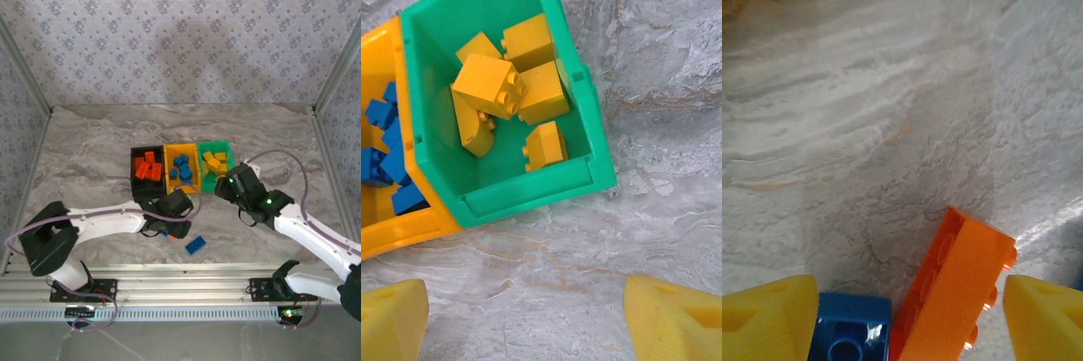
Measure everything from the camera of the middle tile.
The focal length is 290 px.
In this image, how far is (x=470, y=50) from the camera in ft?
0.849

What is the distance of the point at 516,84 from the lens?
211 millimetres

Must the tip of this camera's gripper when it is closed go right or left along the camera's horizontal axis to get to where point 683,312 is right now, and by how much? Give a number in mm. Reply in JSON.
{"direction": "right", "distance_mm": 38}

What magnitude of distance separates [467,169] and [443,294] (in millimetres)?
112

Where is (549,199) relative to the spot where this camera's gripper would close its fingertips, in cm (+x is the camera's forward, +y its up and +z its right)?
(11.5, 2.2, 1.0)

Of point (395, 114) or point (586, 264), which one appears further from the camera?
point (395, 114)

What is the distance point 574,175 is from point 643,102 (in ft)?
0.302

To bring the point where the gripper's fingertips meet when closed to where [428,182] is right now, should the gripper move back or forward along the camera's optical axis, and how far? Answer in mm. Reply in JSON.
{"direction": "forward", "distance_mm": 105}

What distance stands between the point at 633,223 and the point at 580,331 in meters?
0.087

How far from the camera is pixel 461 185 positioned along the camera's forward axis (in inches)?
8.74

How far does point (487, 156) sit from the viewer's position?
264 mm

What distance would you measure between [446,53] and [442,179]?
139 mm

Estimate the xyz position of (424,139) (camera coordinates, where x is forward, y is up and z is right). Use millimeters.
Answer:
(193, 28, -79)

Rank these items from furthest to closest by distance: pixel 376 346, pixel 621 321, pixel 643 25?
1. pixel 643 25
2. pixel 621 321
3. pixel 376 346

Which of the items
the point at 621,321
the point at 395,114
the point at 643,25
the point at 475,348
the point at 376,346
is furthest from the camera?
the point at 395,114

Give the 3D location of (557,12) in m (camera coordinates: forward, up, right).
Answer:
(0.189, 0.108, 0.010)

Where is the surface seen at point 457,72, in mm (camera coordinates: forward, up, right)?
(282, 107, -82)

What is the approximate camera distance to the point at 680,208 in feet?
0.700

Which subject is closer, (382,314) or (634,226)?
(382,314)

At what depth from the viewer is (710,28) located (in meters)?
0.237

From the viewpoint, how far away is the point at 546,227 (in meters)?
0.238

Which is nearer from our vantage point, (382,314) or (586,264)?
(382,314)

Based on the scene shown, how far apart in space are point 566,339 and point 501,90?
18.6 cm

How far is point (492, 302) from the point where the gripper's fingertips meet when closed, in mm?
161

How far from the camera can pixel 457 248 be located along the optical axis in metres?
0.257

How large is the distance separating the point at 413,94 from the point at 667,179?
7.69 inches

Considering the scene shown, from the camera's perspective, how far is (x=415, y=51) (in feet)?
0.716
